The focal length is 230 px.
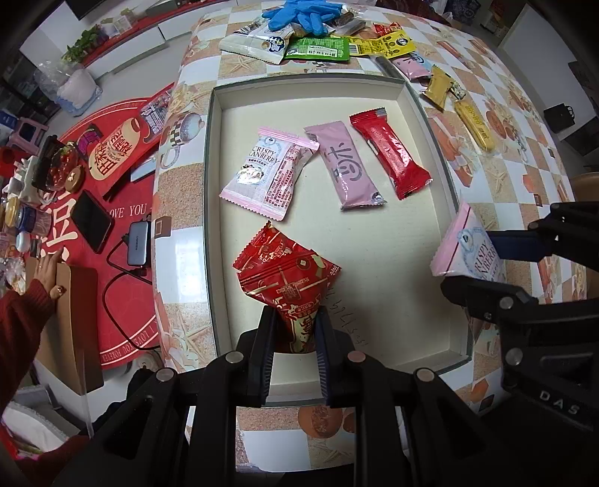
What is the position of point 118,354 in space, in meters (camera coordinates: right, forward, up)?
(-0.317, 0.295, -0.177)

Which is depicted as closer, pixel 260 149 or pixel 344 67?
pixel 260 149

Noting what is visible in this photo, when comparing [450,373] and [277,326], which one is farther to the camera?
[450,373]

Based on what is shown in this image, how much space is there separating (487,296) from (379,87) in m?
0.232

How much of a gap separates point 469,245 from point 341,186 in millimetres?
111

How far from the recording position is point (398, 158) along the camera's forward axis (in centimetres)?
18.0

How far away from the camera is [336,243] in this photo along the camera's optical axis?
188 mm

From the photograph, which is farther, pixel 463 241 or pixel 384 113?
pixel 384 113

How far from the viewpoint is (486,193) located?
195 mm

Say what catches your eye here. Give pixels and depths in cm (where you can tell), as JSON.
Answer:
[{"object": "phone", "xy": [91, 221]}, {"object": "red bar", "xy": [389, 151], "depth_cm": 18.1}, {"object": "shallow cream box", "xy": [407, 321], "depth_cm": 17.9}, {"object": "mauve bar", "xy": [344, 165], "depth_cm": 18.0}, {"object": "red patterned snack packet", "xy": [286, 275], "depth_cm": 11.1}, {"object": "pink Crispy Cranberry packet", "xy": [268, 172], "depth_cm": 17.6}]

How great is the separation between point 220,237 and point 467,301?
184mm

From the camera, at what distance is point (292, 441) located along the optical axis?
0.168 m

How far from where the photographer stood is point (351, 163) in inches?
7.10

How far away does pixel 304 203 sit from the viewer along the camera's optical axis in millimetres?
192

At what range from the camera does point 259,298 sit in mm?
108

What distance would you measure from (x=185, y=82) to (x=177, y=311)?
286mm

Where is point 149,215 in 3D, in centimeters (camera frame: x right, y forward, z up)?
(-23.4, 31.6, 6.4)

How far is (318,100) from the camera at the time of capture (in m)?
0.209
